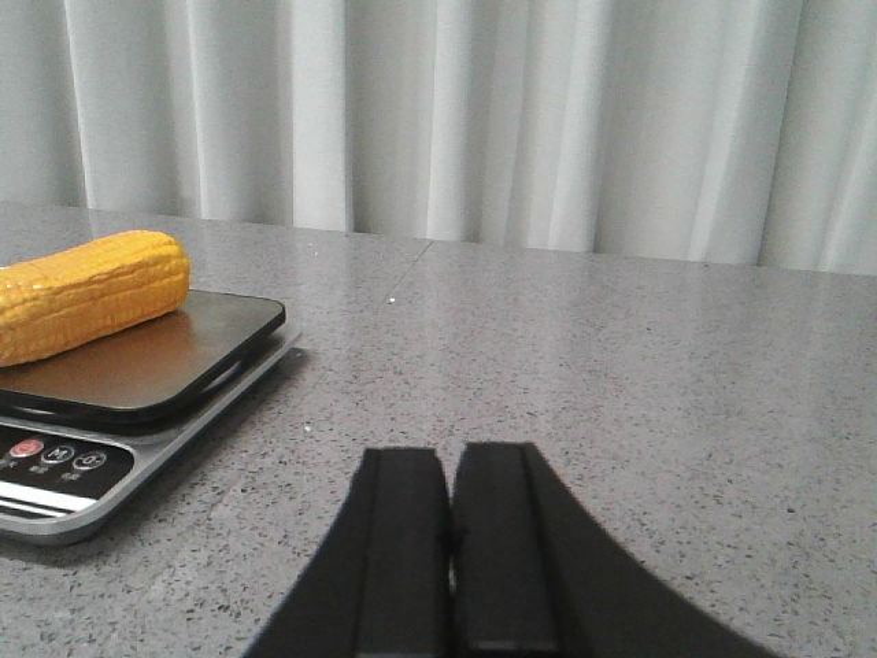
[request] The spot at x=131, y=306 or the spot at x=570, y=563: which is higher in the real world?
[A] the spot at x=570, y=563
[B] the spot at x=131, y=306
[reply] A
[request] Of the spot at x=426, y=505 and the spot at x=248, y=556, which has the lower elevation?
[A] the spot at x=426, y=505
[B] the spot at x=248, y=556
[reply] B
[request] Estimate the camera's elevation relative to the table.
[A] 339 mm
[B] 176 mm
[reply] B
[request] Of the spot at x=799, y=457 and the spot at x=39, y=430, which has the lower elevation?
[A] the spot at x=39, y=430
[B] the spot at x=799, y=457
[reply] B
